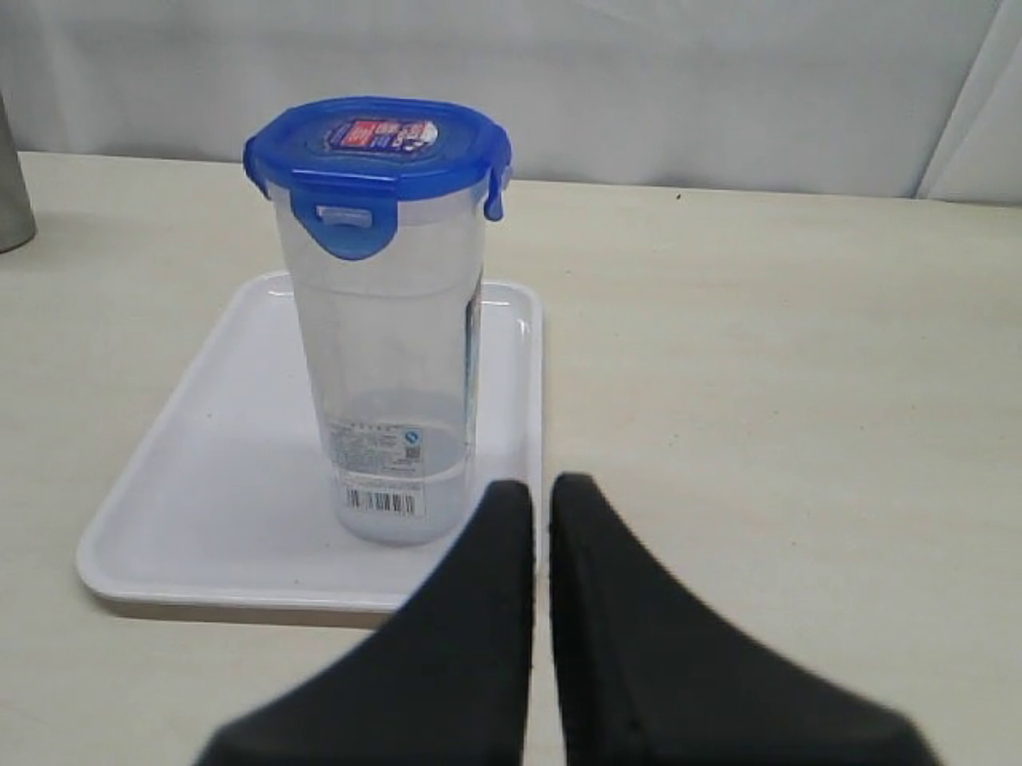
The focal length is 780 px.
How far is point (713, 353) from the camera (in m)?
0.488
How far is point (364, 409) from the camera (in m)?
0.301
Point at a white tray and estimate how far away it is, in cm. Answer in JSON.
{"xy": [217, 517], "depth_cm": 36.6}
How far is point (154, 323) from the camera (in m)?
0.497
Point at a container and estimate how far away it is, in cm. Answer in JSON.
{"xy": [385, 187], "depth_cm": 23.1}
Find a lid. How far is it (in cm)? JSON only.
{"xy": [363, 155], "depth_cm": 24.3}
